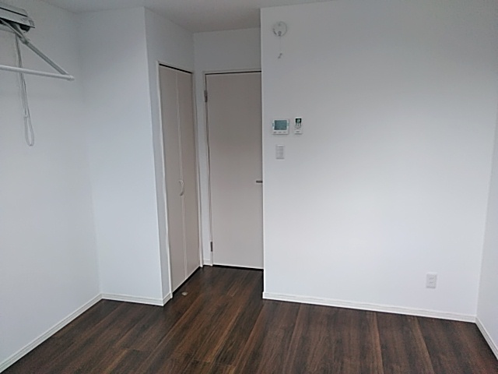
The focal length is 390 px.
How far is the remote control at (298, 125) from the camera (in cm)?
308.0
